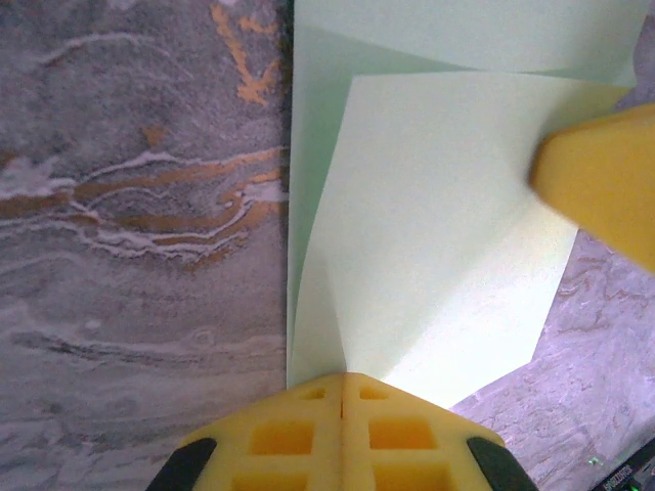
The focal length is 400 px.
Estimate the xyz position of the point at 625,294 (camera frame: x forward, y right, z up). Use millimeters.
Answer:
(173, 128, -21)

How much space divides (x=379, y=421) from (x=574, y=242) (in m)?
0.095

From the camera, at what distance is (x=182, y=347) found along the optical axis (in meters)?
0.067

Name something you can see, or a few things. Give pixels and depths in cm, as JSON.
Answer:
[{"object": "sheet", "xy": [440, 225], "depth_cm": 8.8}]

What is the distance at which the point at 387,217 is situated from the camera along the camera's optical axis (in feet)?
0.258

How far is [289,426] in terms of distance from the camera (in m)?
0.070

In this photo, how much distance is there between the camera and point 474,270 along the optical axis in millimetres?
102

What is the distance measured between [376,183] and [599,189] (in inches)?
1.92

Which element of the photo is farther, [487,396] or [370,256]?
[487,396]

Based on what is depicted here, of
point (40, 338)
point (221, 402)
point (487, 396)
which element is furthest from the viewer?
point (487, 396)

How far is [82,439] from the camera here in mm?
64

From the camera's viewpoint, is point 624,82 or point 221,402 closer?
point 221,402

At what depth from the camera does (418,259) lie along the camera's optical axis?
8.8cm

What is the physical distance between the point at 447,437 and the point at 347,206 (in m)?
0.041

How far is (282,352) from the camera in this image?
0.079 meters

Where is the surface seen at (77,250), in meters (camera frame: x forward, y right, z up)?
(0.052, -0.034, -0.001)

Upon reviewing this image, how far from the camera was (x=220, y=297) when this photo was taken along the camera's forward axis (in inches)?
2.62
